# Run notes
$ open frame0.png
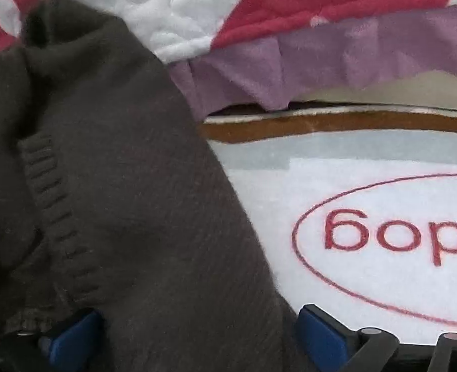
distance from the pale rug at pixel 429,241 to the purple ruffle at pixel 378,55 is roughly 10.4 cm
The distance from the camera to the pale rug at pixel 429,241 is 17.1 cm.
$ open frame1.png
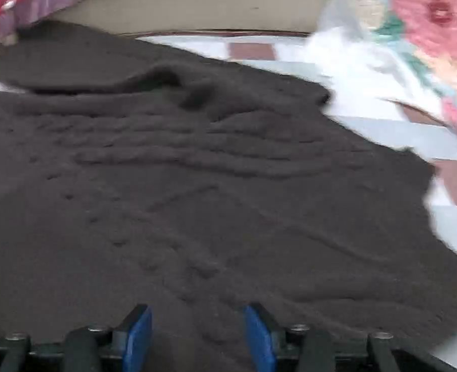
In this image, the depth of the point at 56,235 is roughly 23.6 cm.
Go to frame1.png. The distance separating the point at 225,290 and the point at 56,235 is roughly 12.4 cm.
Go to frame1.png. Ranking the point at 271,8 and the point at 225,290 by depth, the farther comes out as the point at 271,8.
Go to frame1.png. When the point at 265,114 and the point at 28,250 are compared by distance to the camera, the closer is the point at 28,250.
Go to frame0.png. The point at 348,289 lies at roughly 16.5 cm from the camera.
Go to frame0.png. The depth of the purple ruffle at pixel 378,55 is 19.2 cm.
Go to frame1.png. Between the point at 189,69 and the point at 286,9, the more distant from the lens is the point at 286,9.
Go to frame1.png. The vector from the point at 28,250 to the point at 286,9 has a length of 51.0 cm.
